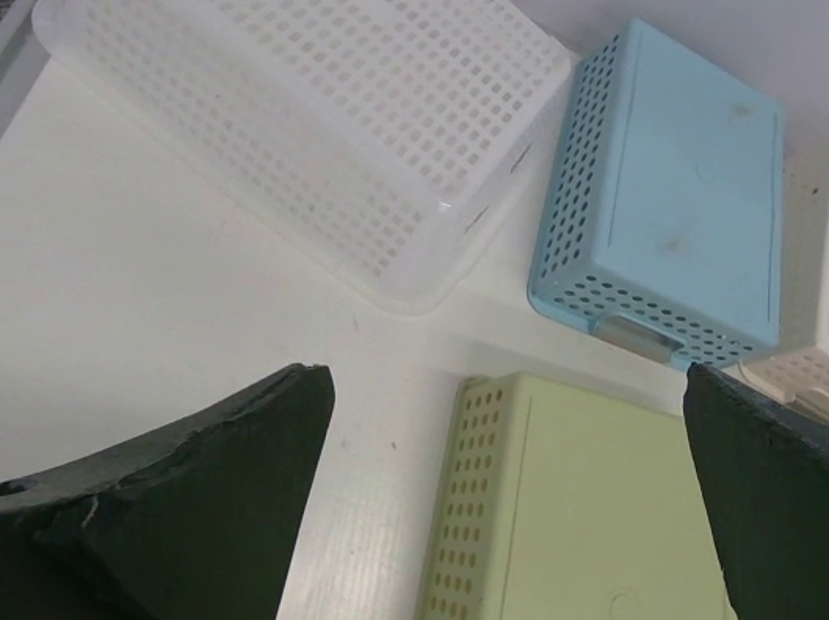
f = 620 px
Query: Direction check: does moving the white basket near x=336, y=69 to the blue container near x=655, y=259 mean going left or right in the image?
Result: right
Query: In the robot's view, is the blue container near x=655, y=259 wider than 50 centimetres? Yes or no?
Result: no
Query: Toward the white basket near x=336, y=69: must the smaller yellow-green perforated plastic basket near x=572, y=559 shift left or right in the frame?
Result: left
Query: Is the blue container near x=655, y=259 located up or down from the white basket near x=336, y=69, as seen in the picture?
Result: down
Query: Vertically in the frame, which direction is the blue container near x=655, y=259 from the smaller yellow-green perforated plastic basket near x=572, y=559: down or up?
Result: up
